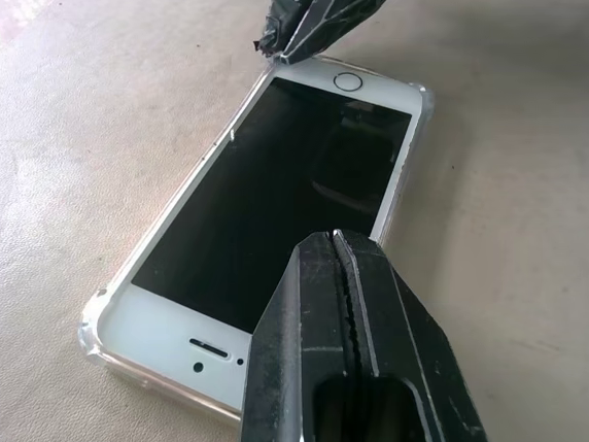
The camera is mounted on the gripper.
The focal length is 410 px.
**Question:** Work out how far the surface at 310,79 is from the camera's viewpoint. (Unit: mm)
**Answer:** 157 millimeters

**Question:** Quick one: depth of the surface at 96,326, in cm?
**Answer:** 10.4 centimeters

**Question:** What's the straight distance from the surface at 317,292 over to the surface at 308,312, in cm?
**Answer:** 0.5 centimeters

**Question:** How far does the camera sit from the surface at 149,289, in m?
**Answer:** 0.110 meters

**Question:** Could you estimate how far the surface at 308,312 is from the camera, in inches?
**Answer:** 2.5 inches

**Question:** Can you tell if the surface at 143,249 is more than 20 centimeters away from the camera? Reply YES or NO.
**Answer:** NO

